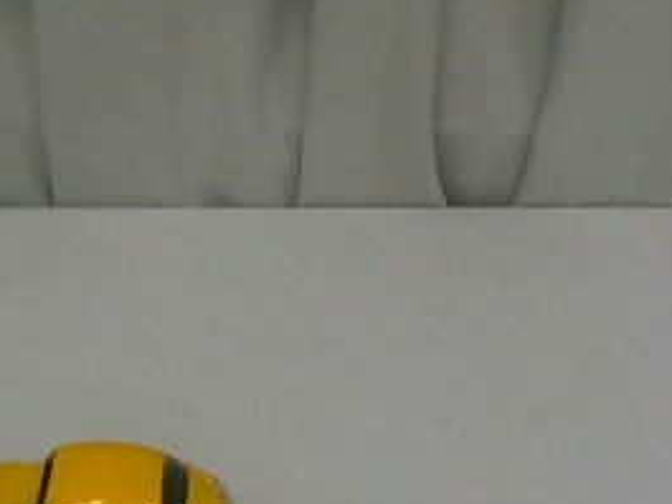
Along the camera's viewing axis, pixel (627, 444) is 46 cm out.
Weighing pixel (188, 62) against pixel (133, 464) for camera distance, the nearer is pixel (133, 464).
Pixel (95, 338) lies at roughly 50 cm from the camera.
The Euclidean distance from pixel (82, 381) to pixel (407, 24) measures 24 cm.
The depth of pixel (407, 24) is 51 cm.
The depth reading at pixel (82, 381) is 48 cm.
